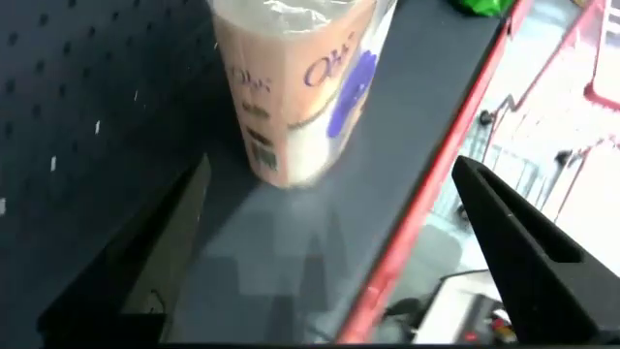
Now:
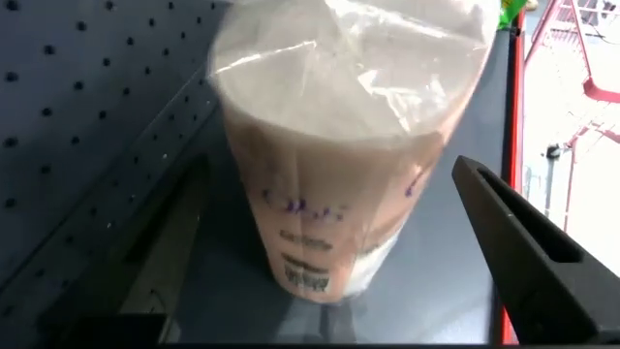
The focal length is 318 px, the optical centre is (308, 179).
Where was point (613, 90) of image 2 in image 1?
[610, 98]
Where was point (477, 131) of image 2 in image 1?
[436, 95]
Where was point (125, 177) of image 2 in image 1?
[160, 81]
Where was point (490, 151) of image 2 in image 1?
[441, 113]
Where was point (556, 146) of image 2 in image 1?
[569, 153]
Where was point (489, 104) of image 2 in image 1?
[456, 77]
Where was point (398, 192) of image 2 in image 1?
[299, 79]
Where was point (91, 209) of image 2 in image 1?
[134, 97]
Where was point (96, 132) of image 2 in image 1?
[145, 41]
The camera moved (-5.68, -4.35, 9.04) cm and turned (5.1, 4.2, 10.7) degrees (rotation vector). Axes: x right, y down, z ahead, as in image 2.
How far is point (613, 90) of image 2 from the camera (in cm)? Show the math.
Match in image 1: (610, 98)
Lens distortion: small
With the camera's turn undone = (610, 98) rotated by (-5.1, -4.2, -10.7) degrees = (546, 84)
Parallax in x = 546 - 613 = -67 px
Pixels from centre = 546 - 308 = 238 px
Depth = (focal length × move right - pixels from centre × move ahead) / parallax = (318 × (-5.68) - 238 × 9.04) / (-67) = (-1806.24 - 2151.52) / (-67) = -3957.76 / (-67) = 59.1 cm
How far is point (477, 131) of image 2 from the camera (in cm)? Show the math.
Match in image 1: (436, 95)
Lens distortion: small
With the camera's turn undone = (436, 95) rotated by (-5.1, -4.2, -10.7) degrees = (393, 107)
Parallax in x = 393 - 477 = -84 px
Pixels from centre = 393 - 308 = 85 px
Depth = (focal length × move right - pixels from centre × move ahead) / parallax = (318 × (-5.68) - 85 × 9.04) / (-84) = (-1806.24 - 768.4) / (-84) = -2574.64 / (-84) = 30.7 cm
